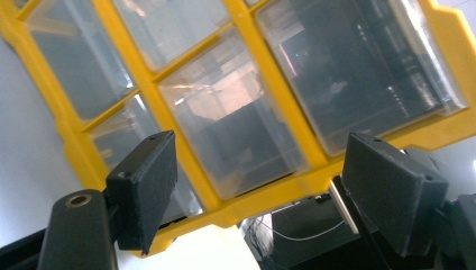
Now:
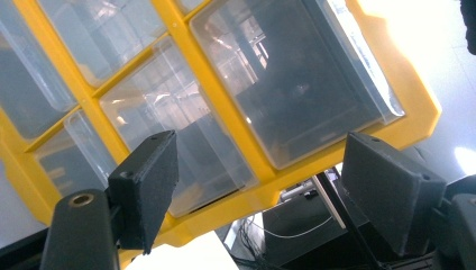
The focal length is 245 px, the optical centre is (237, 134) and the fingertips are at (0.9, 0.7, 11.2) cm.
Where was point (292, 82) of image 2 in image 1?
[349, 71]
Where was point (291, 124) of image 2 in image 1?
[346, 111]
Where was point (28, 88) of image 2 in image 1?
[90, 72]
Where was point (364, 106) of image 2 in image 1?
[424, 98]
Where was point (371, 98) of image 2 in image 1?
[433, 90]
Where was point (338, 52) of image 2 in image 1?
[401, 45]
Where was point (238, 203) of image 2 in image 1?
[289, 187]
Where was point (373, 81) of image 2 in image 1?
[438, 74]
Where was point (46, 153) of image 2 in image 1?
[101, 134]
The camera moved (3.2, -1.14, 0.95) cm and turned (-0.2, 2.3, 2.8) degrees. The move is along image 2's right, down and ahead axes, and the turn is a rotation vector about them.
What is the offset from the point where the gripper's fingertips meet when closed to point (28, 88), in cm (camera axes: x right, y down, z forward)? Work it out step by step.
Same point in image 1: (90, 72)
Lens distortion: small
With the camera's turn undone = (90, 72) rotated by (0.2, -2.3, -2.8) degrees = (73, 77)
Parallax in x = 73 - 28 = 45 px
Pixels from centre = 73 - 237 = -164 px
Depth = (focal length * move right - pixels from centre * move ahead) / parallax = (245 * 3.2 - (-164) * 0.95) / 45 = (784 - (-155.8)) / 45 = 939.8 / 45 = 20.9 cm
Right of the camera ~ -18.0 cm
Down from the camera ~ -4.0 cm
Offset = (right, down, depth) - fingertips = (-18.0, -4.0, 20.9) - (0.9, 0.7, 11.2) = (-18.9, -4.7, 9.7) cm
Between the fingers? no
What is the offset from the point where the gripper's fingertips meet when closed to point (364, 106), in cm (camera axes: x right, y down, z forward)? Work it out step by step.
Same point in image 1: (424, 98)
Lens distortion: small
With the camera's turn undone = (424, 98) rotated by (0.2, -2.3, -2.8) degrees = (407, 90)
Parallax in x = 407 - 364 = 43 px
Pixels from centre = 407 - 237 = 170 px
Depth = (focal length * move right - pixels from centre * move ahead) / parallax = (245 * 3.2 - 170 * 0.95) / 43 = (784 - 161.5) / 43 = 622.5 / 43 = 14.5 cm
Right of the camera = (x - centre x) * depth / focal length = (364 - 237) * 14.5 / 245 = 7.5 cm
Down from the camera = (y - centre y) * depth / focal length = (106 - 134) * 14.5 / 245 = -1.7 cm
Offset = (right, down, depth) - fingertips = (7.5, -1.7, 14.5) - (0.9, 0.7, 11.2) = (6.6, -2.4, 3.3) cm
Between the fingers? no
